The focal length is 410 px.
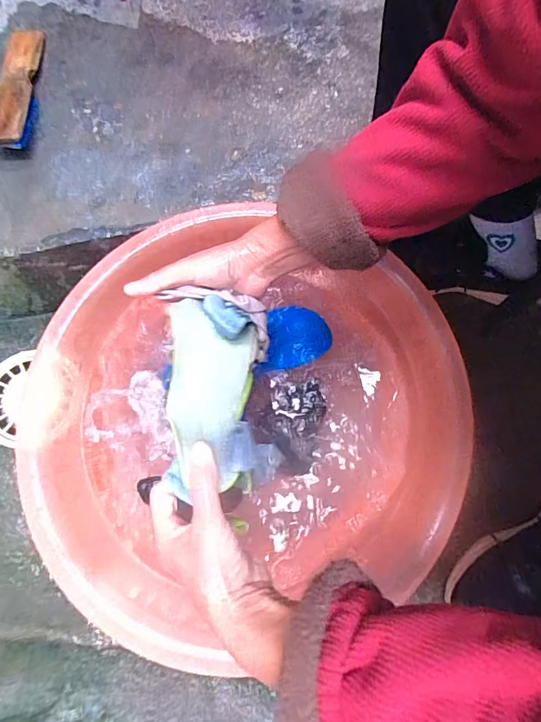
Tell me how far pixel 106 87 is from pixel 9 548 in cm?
59.5

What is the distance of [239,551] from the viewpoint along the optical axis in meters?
0.33

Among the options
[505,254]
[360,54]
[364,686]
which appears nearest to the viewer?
[364,686]

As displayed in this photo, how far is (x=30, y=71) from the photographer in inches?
20.40

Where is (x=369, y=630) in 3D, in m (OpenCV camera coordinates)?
(0.061, 0.152, 0.261)

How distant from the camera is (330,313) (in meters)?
0.55

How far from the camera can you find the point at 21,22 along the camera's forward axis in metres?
0.57

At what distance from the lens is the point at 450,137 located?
26.0cm

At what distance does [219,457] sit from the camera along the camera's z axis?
1.234 feet

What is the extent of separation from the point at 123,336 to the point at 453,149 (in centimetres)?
42.1

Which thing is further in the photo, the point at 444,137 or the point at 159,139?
the point at 159,139

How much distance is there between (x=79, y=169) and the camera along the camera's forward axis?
50.3 cm

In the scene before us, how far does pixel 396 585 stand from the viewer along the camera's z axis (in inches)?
16.28

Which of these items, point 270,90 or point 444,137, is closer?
point 444,137

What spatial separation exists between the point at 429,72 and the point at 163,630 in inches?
20.09

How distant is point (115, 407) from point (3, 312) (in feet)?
0.72

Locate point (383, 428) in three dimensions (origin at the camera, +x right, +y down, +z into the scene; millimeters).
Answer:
(138, 72, 493)

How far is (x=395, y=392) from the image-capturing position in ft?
1.64

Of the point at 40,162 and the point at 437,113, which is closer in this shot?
the point at 437,113

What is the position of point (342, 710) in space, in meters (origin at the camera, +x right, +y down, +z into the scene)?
(0.041, 0.181, 0.247)

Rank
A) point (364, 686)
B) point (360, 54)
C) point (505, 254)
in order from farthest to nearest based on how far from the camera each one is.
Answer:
1. point (360, 54)
2. point (505, 254)
3. point (364, 686)

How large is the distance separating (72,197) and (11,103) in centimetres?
14.6

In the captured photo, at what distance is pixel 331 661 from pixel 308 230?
11.44 inches
